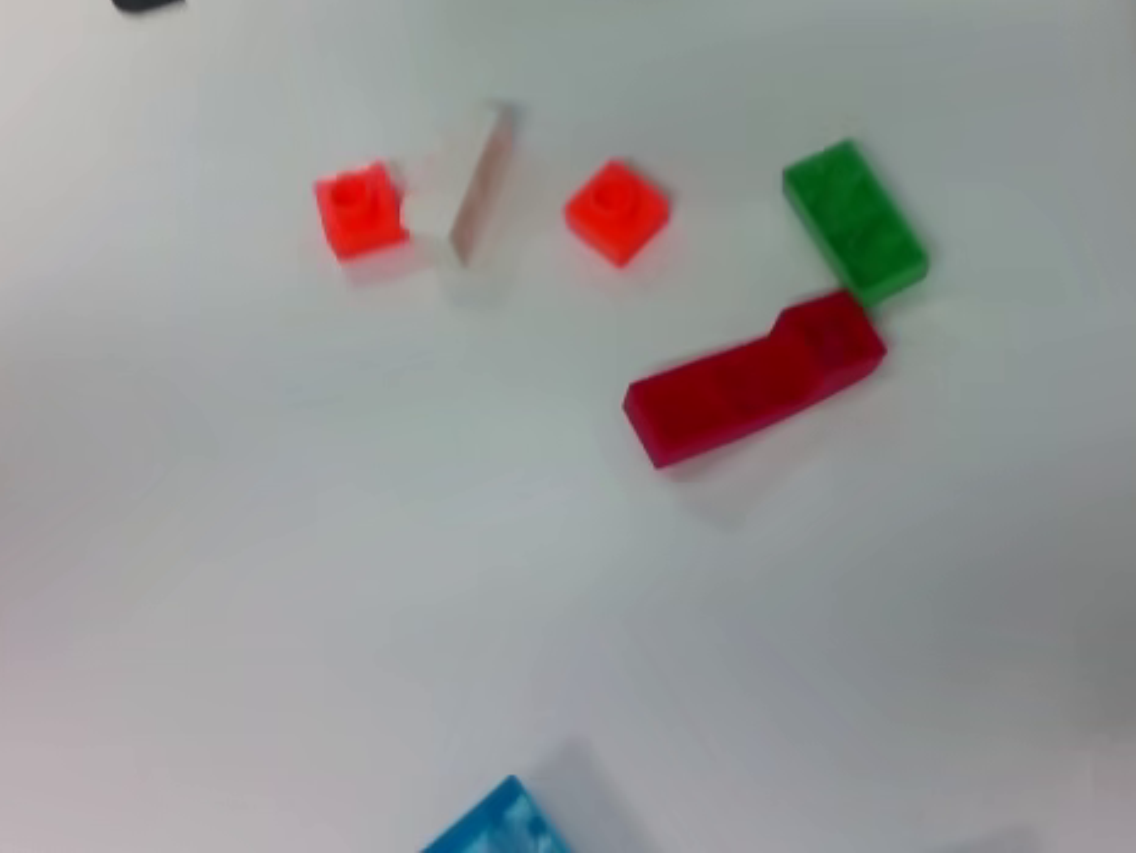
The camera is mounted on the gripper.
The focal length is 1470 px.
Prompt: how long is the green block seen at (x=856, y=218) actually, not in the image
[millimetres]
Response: 33

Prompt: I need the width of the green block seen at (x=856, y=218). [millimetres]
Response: 17

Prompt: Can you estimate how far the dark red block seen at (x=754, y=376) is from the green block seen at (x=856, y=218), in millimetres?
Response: 39

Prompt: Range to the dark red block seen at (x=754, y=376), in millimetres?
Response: 276

